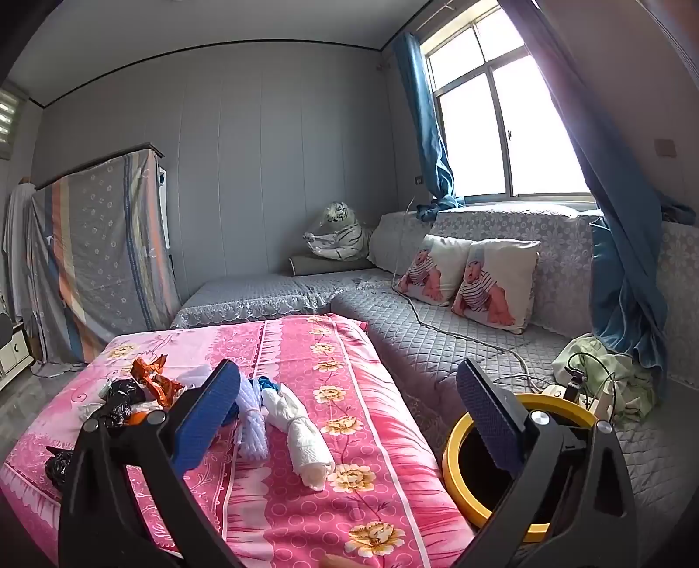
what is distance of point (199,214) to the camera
211.4 cm
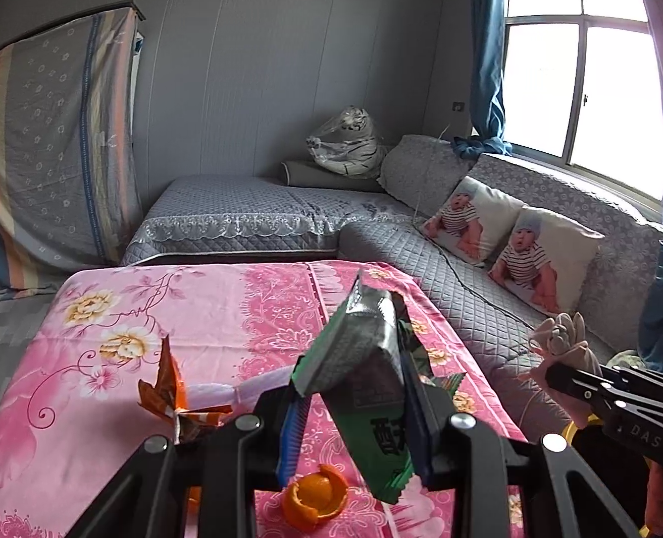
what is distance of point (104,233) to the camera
147.1 cm
